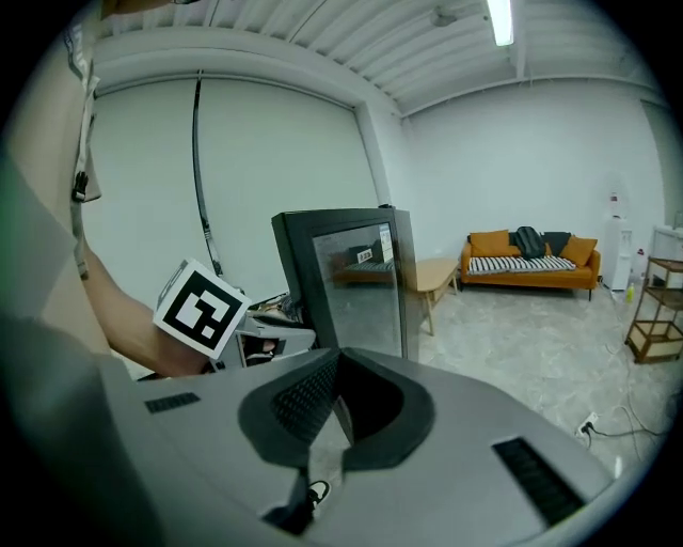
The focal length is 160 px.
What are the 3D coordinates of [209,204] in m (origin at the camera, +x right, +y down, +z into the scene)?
(-0.863, -0.426, 0.838)

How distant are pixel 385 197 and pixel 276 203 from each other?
1228 mm

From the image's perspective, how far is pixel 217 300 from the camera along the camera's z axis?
115 millimetres

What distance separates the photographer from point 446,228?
87.32 inches

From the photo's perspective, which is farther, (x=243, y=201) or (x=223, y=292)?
(x=243, y=201)

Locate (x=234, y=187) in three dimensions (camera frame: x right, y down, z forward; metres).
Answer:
(-0.740, -0.567, 0.920)

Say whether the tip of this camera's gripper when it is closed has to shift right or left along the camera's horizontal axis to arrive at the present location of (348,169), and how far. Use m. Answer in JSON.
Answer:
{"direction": "right", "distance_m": 0.079}

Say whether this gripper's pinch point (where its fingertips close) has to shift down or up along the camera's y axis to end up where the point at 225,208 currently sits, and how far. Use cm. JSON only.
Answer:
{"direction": "up", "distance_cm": 46.2}

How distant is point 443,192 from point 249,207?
8.376ft

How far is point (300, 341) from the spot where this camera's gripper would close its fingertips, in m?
0.106

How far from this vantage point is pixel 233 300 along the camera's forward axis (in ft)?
0.408

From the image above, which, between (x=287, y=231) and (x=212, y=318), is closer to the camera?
(x=212, y=318)

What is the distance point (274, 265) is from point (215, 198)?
635 millimetres

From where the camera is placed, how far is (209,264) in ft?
2.719

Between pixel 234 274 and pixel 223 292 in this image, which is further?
pixel 234 274

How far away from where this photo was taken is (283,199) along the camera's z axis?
3.782 ft

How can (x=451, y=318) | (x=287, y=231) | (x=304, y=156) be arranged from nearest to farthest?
1. (x=287, y=231)
2. (x=304, y=156)
3. (x=451, y=318)

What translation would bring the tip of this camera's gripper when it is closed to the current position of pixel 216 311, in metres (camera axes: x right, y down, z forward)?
(-0.099, -0.018, 0.007)

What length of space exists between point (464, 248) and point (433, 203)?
2.913 feet

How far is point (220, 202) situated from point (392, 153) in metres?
1.991

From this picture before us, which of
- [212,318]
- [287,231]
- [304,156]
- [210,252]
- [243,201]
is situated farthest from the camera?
[304,156]

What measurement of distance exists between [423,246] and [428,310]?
1.398m

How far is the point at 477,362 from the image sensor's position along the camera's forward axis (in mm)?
860

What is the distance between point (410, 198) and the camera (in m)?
2.042

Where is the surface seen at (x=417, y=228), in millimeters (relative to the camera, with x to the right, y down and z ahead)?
(1116, -609, 2191)

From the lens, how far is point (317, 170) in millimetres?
1313

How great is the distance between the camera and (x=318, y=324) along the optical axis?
0.235 m
